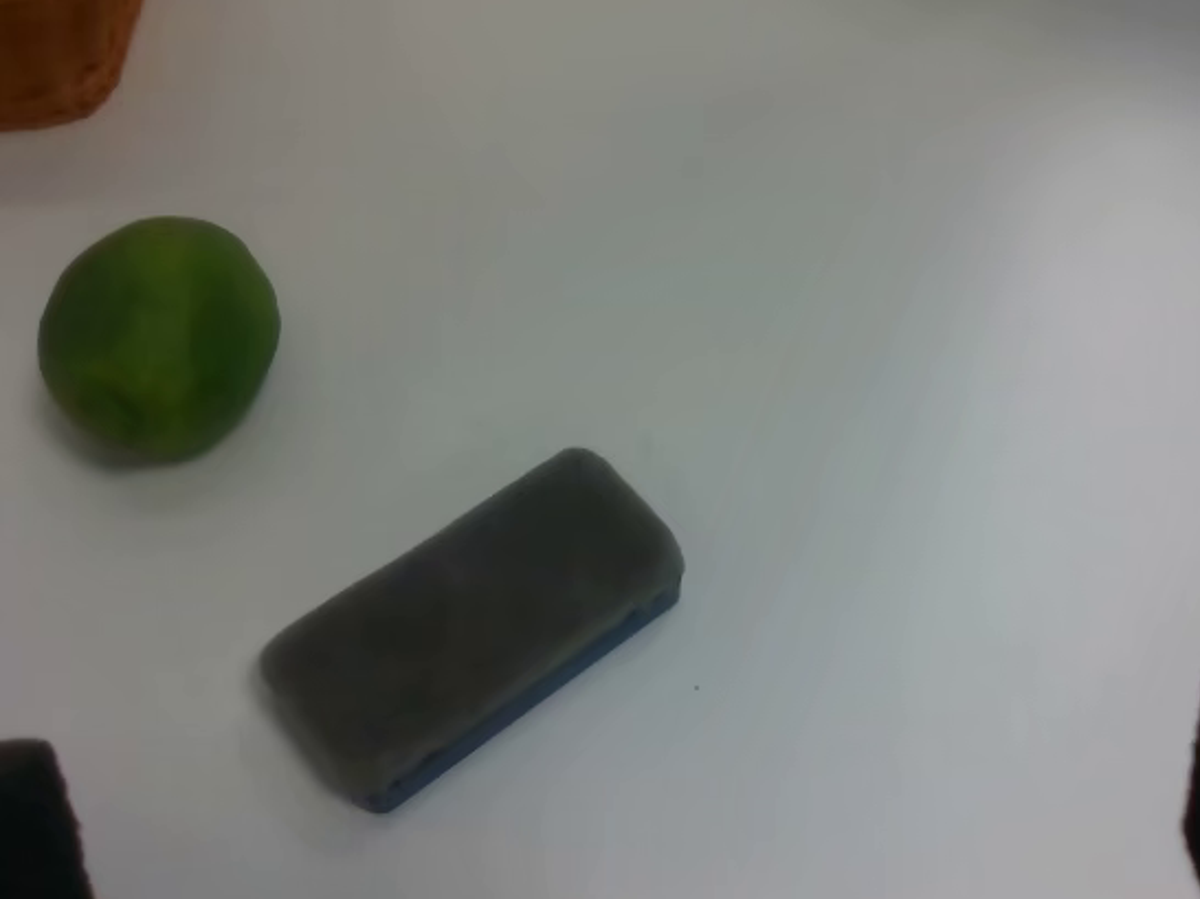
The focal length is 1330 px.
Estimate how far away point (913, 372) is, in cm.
37.9
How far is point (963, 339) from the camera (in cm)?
38.5
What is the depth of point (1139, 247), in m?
0.41
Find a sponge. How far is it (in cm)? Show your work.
Position in the image: (473, 623)
Edges: (296, 750), (641, 500)
Size in the image = √((641 - 296)² + (750 - 500)²) = 426 px
True size ≈ 10.0 cm
Distance = focal length · true size / size in the image = 1330 · 10.0 / 426 = 31.2 cm
